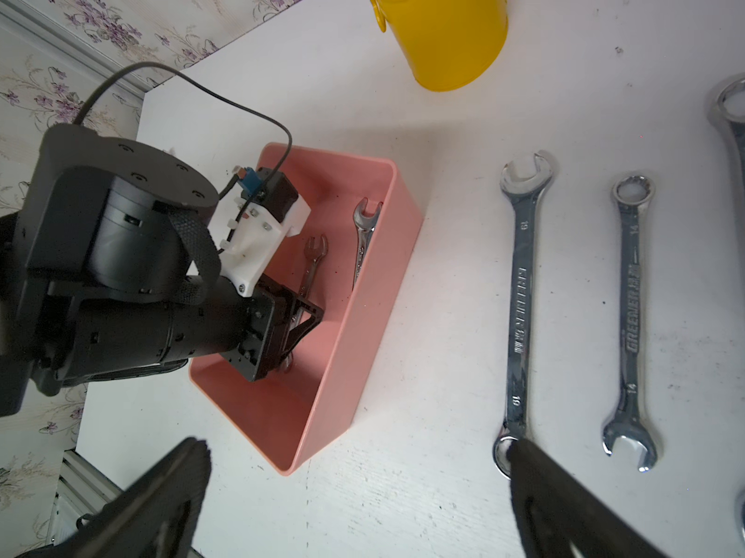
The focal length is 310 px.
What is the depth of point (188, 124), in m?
0.56
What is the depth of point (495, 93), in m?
0.28
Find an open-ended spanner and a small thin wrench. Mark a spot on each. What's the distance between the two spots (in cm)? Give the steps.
Open-ended spanner: pixel (633, 190), depth ~ 21.9 cm
Small thin wrench: pixel (363, 222), depth ~ 32.6 cm
Gap across the image ~ 18.3 cm
Depth gap = 32.6 - 21.9 = 10.7 cm
Distance = sqrt(gap across the image**2 + depth gap**2) = sqrt(18.3**2 + 10.7**2) = 21.2 cm
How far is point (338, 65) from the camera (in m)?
0.39
